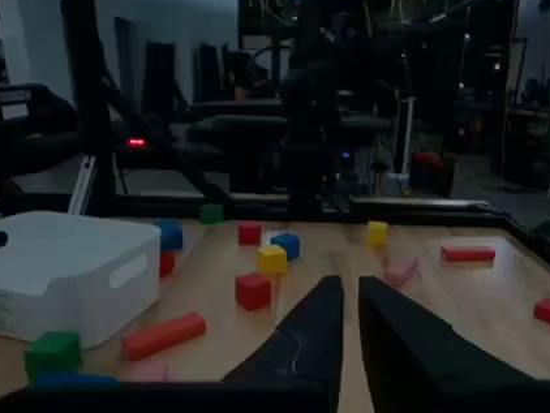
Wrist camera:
Homework: in the wrist camera image, how far above or below the gripper axis is the red block at (184, 328) in cm? Answer in JSON. Count down as positive.
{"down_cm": 18.5}
Right or left: which way to slide the gripper toward the red block at (184, 328)? Answer in JSON.
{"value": "left"}
how much further forward from fingertips to the red block at (184, 328)
Report lengths in cm. Answer in JSON.
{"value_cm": 25.1}
What lateral correction lines the TCP up with the red cube at (253, 287) in cm? Answer in JSON. Count left as positive.
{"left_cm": 7.4}
How far forward of the tool tip is the red cube at (253, 287), along the tool axis in cm? Answer in JSON.
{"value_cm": 31.2}
